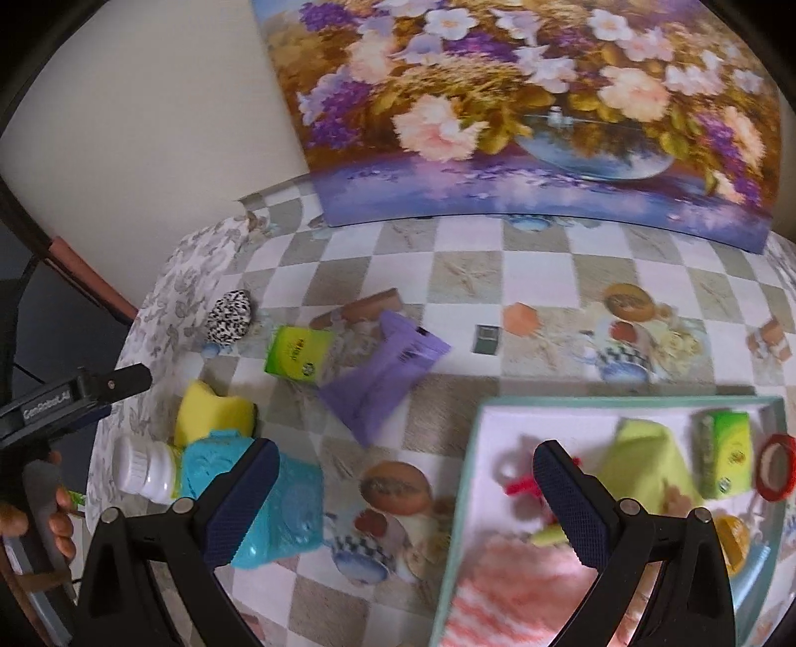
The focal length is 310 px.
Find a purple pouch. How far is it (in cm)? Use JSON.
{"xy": [363, 396], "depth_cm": 21.2}
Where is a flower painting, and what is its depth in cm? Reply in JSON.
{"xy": [427, 104], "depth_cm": 21.7}
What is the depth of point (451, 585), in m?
0.145
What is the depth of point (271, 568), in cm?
19.5
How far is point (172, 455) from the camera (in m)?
0.205
